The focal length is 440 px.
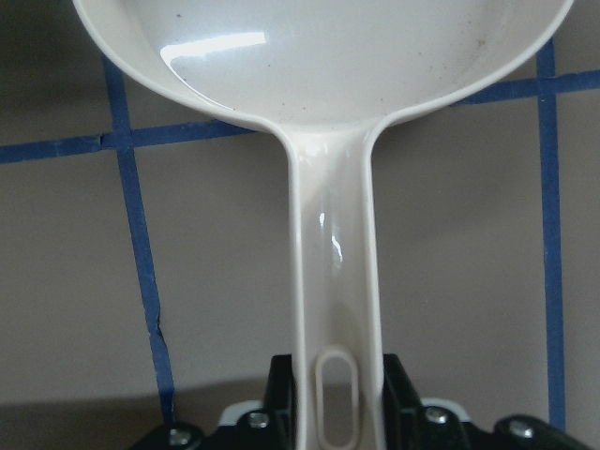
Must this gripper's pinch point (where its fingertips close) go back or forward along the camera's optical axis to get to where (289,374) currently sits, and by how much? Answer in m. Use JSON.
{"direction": "back", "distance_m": 0.023}

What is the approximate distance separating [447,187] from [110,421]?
9.76 inches

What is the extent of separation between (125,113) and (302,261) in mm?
155

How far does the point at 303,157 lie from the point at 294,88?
8.3 cm

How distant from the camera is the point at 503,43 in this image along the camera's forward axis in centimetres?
21.2

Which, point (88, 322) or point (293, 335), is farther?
point (88, 322)

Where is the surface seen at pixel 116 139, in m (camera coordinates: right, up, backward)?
(-0.105, 0.049, -0.246)

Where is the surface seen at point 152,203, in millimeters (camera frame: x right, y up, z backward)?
(-86, 12, -251)

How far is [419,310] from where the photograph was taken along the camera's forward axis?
25.6cm

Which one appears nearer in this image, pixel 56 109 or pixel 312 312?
pixel 312 312

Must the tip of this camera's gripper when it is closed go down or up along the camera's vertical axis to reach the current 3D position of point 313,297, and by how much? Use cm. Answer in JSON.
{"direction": "up", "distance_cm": 3.2}

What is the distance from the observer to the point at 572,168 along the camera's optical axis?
0.243m

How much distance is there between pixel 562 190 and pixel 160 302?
0.240 metres

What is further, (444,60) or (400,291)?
(400,291)

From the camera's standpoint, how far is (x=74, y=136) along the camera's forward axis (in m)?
0.247

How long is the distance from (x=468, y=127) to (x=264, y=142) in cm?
11.3

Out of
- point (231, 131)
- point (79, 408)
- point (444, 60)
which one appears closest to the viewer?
point (444, 60)

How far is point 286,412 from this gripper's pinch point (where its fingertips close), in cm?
4.6

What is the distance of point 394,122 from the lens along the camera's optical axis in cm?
16.8

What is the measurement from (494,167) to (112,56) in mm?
199

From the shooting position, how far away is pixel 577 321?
0.255 m

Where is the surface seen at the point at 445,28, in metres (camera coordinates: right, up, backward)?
(0.074, 0.101, -0.223)

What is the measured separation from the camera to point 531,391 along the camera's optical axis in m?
0.261

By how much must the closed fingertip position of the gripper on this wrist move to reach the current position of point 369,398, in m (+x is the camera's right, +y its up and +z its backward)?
(0.010, 0.002, 0.021)

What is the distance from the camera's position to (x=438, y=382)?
0.859 feet

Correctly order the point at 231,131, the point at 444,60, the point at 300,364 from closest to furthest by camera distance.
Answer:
the point at 300,364
the point at 444,60
the point at 231,131

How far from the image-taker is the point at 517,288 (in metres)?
0.253
